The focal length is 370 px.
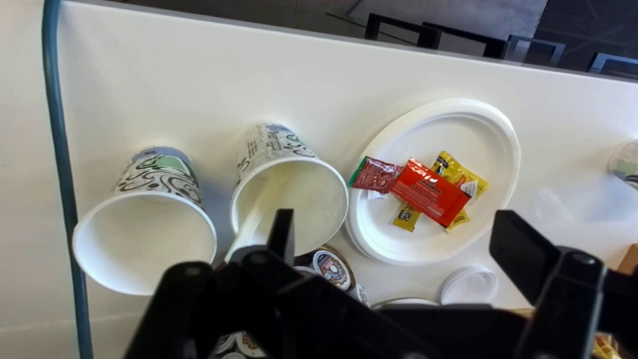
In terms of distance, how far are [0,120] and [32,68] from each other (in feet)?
0.17

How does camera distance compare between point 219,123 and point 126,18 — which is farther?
point 219,123

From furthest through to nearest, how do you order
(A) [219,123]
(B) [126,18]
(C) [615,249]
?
(C) [615,249]
(A) [219,123]
(B) [126,18]

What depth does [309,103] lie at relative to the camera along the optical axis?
13.98 inches

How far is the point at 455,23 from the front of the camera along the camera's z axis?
127.7cm

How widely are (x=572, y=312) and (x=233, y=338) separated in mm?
297

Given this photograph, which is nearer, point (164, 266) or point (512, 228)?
point (512, 228)

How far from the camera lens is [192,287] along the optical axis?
100 mm

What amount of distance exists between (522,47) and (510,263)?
1.20 metres

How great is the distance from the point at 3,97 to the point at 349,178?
0.31m

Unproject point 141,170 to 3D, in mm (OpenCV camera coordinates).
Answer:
(-130, -6, 271)

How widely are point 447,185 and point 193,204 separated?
28.8 centimetres

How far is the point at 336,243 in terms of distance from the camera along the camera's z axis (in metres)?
0.45

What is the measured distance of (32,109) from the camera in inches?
11.51

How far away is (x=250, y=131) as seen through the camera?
13.28 inches

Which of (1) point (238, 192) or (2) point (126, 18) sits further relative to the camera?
(2) point (126, 18)

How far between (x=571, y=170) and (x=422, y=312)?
523mm

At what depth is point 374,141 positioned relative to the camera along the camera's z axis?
1.234 ft

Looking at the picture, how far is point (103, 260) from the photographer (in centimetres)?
26.2

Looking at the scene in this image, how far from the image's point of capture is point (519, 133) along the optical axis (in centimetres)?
44.6

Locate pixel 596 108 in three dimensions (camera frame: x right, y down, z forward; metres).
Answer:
(0.348, -0.089, 0.460)

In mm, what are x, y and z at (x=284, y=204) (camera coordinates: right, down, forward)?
(-31, 23, 330)

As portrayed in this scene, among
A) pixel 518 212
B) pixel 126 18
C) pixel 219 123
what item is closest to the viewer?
pixel 126 18
